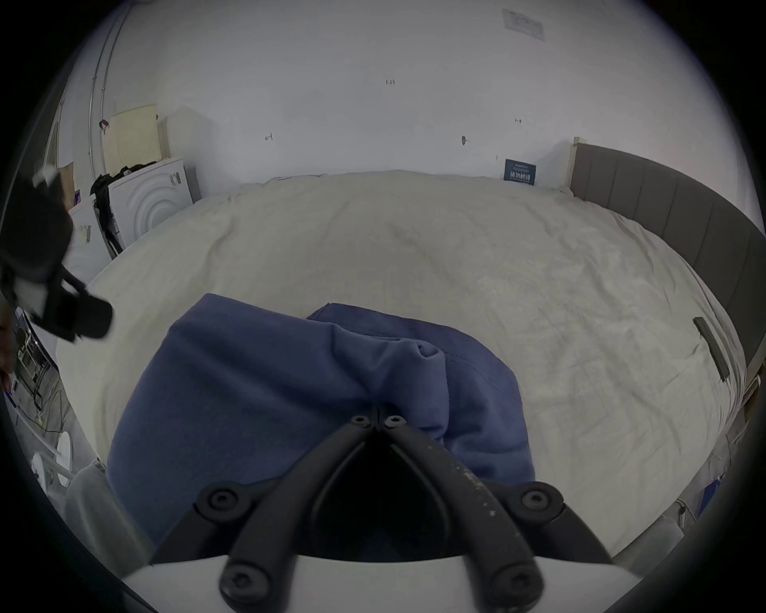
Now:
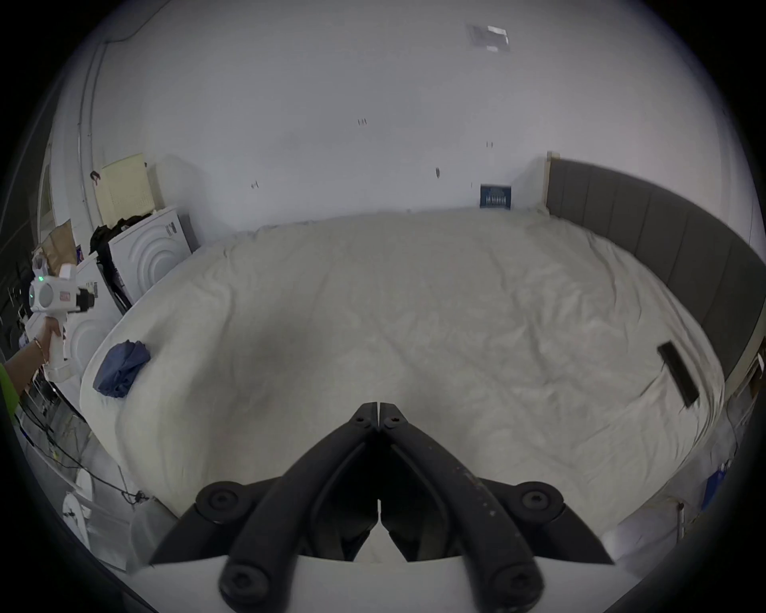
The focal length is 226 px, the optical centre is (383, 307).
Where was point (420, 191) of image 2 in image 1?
[443, 156]
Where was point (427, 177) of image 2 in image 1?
[451, 145]
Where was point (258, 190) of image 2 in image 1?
[271, 142]
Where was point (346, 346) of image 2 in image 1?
[377, 256]
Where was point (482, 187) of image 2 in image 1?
[508, 161]
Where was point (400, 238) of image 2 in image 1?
[427, 186]
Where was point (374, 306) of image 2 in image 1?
[409, 226]
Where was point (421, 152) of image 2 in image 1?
[448, 117]
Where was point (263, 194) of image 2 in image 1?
[276, 147]
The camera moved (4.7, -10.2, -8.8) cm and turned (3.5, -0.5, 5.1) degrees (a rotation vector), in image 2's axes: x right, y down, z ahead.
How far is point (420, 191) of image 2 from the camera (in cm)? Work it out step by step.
In image 1: (443, 156)
Lens distortion: too large to triangulate
Depth ≈ 102.0 cm
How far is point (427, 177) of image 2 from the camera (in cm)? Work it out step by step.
In image 1: (451, 145)
Lens distortion: too large to triangulate
Depth ≈ 97.6 cm
